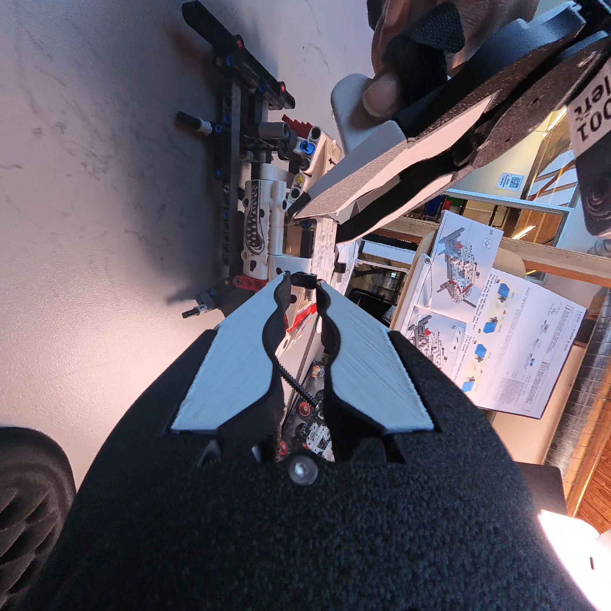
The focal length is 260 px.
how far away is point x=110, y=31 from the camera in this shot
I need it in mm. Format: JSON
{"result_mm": 105}

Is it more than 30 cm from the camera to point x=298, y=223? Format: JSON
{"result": false}

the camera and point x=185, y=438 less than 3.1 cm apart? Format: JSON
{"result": false}

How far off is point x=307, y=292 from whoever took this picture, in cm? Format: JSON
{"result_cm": 16.1}

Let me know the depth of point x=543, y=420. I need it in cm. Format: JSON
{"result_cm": 301.8}

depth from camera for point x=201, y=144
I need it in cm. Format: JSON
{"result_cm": 15.9}

